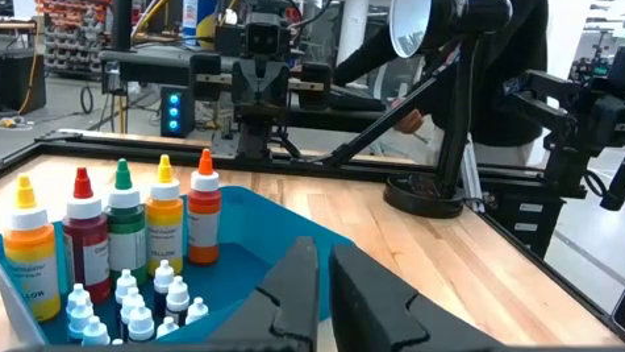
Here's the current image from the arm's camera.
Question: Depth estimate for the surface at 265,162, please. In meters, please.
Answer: ~0.797 m

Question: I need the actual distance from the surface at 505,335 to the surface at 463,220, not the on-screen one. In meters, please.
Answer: ~0.271 m

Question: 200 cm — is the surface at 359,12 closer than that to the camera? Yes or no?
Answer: no

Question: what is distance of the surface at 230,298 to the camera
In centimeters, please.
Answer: ~42.1 cm

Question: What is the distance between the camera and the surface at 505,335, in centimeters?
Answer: ~43.0 cm

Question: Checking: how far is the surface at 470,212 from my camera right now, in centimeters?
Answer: ~72.1 cm

